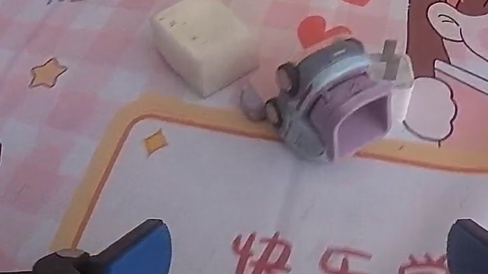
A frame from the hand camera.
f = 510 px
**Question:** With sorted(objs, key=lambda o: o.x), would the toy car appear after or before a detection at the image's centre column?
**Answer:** after

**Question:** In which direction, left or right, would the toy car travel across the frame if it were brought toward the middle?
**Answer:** left

